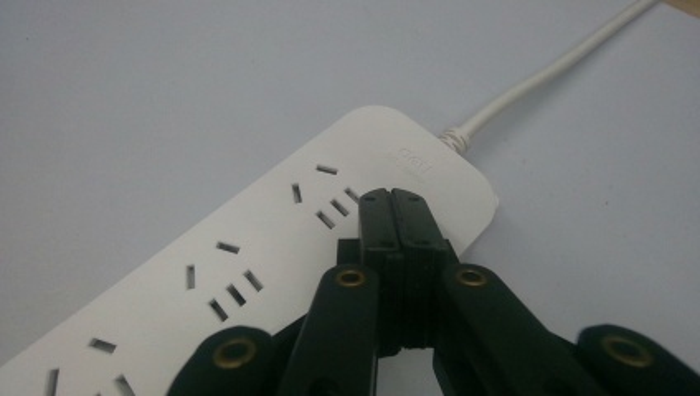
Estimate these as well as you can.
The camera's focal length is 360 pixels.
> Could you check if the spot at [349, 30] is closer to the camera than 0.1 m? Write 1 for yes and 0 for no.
0
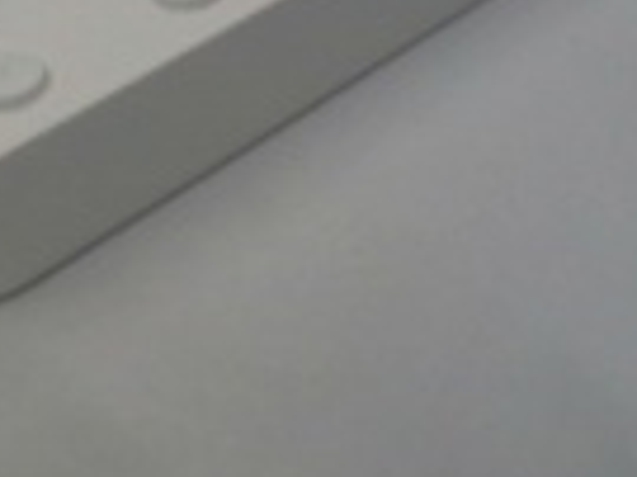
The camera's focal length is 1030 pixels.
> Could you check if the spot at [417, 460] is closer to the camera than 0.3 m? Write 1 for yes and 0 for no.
1
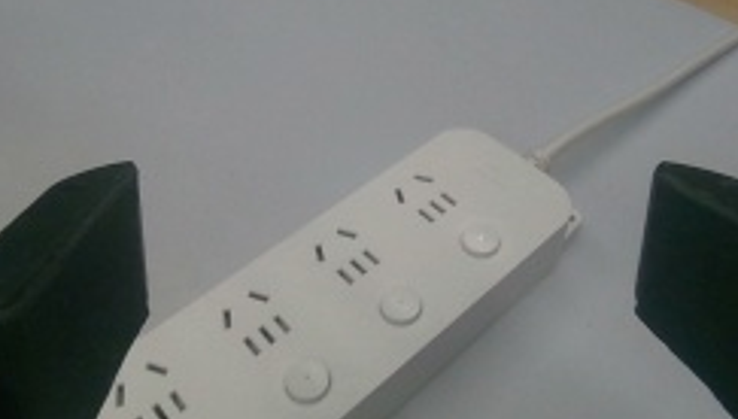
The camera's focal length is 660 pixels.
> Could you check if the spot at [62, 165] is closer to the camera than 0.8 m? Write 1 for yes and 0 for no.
1
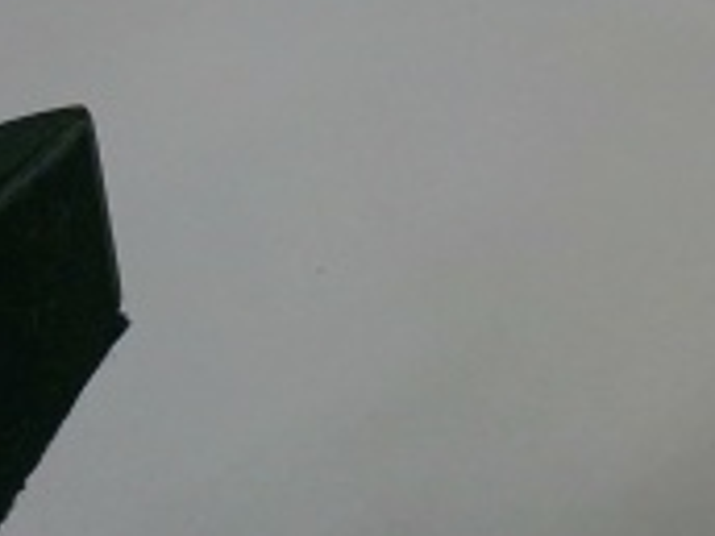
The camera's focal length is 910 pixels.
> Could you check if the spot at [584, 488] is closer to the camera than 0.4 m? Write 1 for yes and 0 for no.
1
